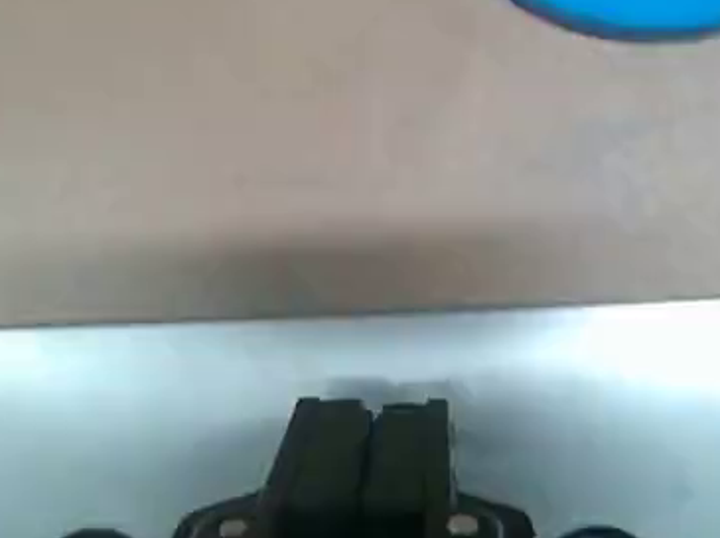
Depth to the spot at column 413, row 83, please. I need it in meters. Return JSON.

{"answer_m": 0.218}

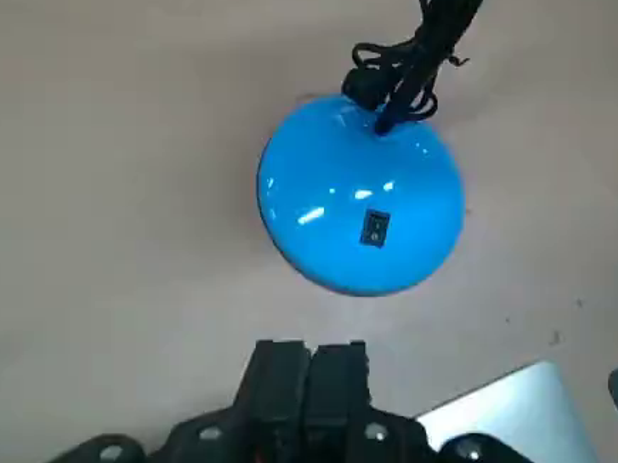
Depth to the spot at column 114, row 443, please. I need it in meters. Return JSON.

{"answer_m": 0.103}

